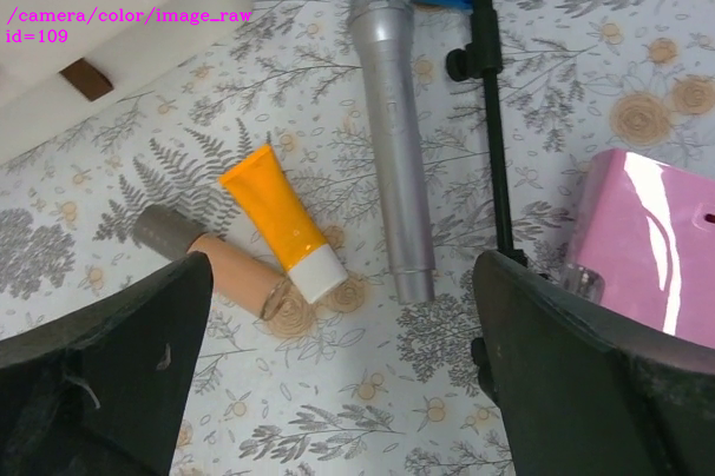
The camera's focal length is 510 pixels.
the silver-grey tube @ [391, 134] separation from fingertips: 206 millimetres.
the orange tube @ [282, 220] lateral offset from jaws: Left 43 millimetres.
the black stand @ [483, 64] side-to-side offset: Right 88 millimetres.
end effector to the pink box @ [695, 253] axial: 58 millimetres.
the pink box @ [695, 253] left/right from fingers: Right 174 millimetres.
